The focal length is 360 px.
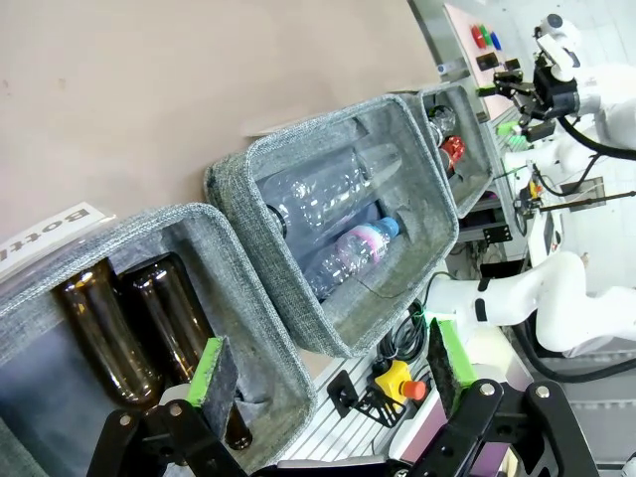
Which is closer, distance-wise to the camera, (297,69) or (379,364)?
(297,69)

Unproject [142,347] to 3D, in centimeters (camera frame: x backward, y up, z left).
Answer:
(-24.9, -8.0, 13.6)

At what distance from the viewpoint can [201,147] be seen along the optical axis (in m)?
0.348

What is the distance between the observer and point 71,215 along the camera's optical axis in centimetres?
23.3

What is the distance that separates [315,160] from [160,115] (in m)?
0.206

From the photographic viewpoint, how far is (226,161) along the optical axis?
32.3 cm

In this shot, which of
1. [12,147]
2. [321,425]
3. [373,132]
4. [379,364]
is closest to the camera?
[12,147]

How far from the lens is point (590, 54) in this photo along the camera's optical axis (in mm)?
1777

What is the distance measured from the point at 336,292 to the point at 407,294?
0.294 ft

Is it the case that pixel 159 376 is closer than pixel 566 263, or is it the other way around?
pixel 159 376

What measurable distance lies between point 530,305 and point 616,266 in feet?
8.789

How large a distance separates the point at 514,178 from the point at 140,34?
5.809ft

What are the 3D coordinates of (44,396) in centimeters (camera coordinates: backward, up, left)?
(-21.2, -12.3, 22.1)

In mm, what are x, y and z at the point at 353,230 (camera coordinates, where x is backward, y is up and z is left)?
(-447, 17, -44)

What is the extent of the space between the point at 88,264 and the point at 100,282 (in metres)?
0.041

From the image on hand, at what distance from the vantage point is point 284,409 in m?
0.319

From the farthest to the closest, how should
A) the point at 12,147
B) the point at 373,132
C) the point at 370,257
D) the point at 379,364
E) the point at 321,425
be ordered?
the point at 379,364, the point at 321,425, the point at 373,132, the point at 370,257, the point at 12,147

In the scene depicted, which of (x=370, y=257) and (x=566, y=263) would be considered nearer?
(x=370, y=257)

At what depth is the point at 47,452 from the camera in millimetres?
200

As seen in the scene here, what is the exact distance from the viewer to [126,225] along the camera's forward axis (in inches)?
8.36

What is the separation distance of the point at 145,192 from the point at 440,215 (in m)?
0.390

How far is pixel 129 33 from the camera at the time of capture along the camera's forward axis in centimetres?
29.2

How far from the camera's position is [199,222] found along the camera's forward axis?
0.900ft
